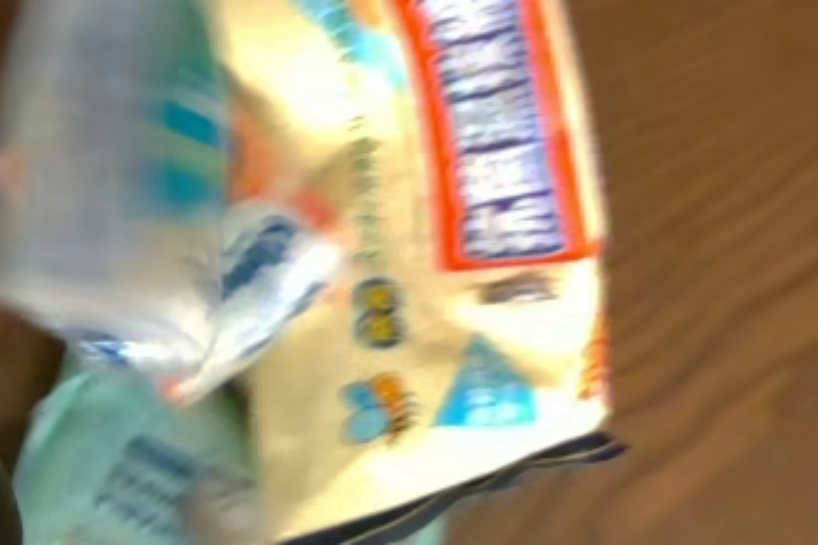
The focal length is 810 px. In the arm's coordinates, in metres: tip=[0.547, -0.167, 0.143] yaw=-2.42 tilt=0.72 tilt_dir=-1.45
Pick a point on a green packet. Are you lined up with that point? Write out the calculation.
Green packet: at (142, 496)
Going straight down, the gripper lands at: (211, 427)
Gap right in the picture ≈ -0.015 m
Gap up in the picture ≈ -0.015 m
Picture right, in the arm's axes = (cos(yaw), sin(yaw)) = (cos(-2.42), sin(-2.42)) = (-0.751, -0.661)
Picture up, in the arm's axes = (-sin(yaw), cos(yaw)) = (0.661, -0.751)
Move = gap right × picture right + gap up × picture up = -0.015 × (-0.751, -0.661) + (-0.015) × (0.661, -0.751) = (0.001, 0.021) m
Goal = tip + move = (0.547, -0.167) + (0.001, 0.021) = (0.548, -0.146) m
Distance to move = √(0.001² + 0.021²) = 0.021 m
Lined up (within 0.02 m)? 0.021 ≥ 0.02, so no
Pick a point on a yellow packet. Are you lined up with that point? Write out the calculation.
Yellow packet: at (417, 149)
Going straight down, the gripper lands at: (211, 427)
Gap right in the picture ≈ 0.052 m
Gap up in the picture ≈ 0.071 m
Picture right, in the arm's axes = (cos(yaw), sin(yaw)) = (cos(-2.42), sin(-2.42)) = (-0.751, -0.661)
Picture up, in the arm's axes = (-sin(yaw), cos(yaw)) = (0.661, -0.751)
Move = gap right × picture right + gap up × picture up = 0.052 × (-0.751, -0.661) + 0.071 × (0.661, -0.751) = (0.008, -0.088) m
Goal = tip + move = (0.547, -0.167) + (0.008, -0.088) = (0.555, -0.255) m
Distance to move = √(0.008² + (-0.088)²) = 0.088 m
Lined up (within 0.02 m)? 0.088 ≥ 0.02, so no
